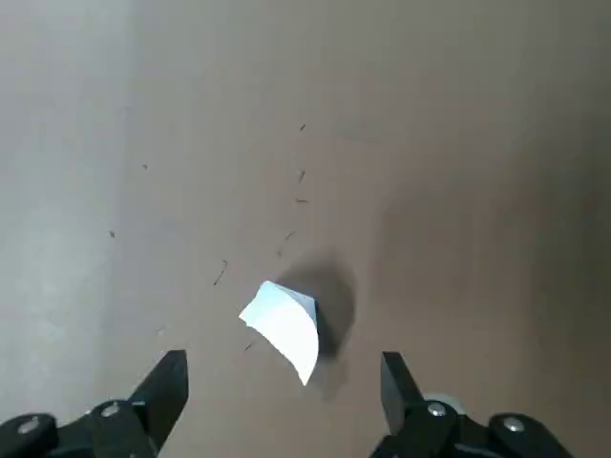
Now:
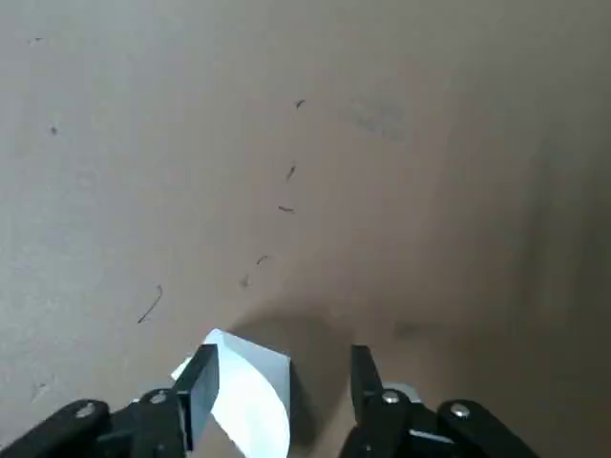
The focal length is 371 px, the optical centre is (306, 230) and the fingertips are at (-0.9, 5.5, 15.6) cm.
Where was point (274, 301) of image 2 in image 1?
[300, 262]
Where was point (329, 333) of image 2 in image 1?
[339, 281]
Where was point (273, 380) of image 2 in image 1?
[305, 308]
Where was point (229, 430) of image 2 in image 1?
[277, 344]
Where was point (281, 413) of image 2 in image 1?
[313, 332]
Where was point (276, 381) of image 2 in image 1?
[307, 309]
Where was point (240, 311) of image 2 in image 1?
[278, 271]
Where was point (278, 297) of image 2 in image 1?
[302, 259]
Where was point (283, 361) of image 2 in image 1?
[311, 301]
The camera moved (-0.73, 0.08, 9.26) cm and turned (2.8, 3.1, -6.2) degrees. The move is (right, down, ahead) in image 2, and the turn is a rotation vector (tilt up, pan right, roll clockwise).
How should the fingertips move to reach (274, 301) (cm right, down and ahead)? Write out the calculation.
Match in image 1: (300, 262)
Lens distortion: small
Without the rotation = (300, 262) rotated by (-2.8, -3.1, 6.2) degrees = (275, 278)
Disparity in y = 278 − 301 = -23 px
Pixels from centre = 278 − 230 = 48 px
Depth = (focal length × move down − pixels from centre × move ahead) / disparity = (371 × 0.08 − 48 × 9.26) / (-23) = (29.68 − 444.48) / (-23) = -414.8 / (-23) = 18.0 cm
Right of the camera = (x − centre x) × depth / focal length = (274 − 306) × 18.0 / 371 = -1.6 cm
Down from the camera = (y − centre y) × depth / focal length = (301 − 230) × 18.0 / 371 = 3.4 cm
Offset = (right, down, depth) − fingertips = (-1.6, 3.4, 18.0) − (-0.9, 5.5, 15.6) = (-0.7, -2.1, 2.4) cm
Would the fingertips close on that exact spot? no
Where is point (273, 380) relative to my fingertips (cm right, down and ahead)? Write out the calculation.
Match in image 1: (305, 308)
Lens distortion: small
Without the rotation = (305, 308) rotated by (-2.8, -3.1, 6.2) degrees = (275, 326)
Disparity in y = 326 − 380 = -54 px
Pixels from centre = 326 − 230 = 96 px
Depth = (focal length × move down − pixels from centre × move ahead) / disparity = (371 × 0.08 − 96 × 9.26) / (-54) = (29.68 − 888.96) / (-54) = -859.28 / (-54) = 15.9 cm
Right of the camera = (x − centre x) × depth / focal length = (273 − 306) × 15.9 / 371 = -1.4 cm
Down from the camera = (y − centre y) × depth / focal length = (380 − 230) × 15.9 / 371 = 6.4 cm
Offset = (right, down, depth) − fingertips = (-1.4, 6.4, 15.9) − (-0.9, 5.5, 15.6) = (-0.5, 0.9, 0.3) cm
Would the fingertips close on that exact spot? maybe
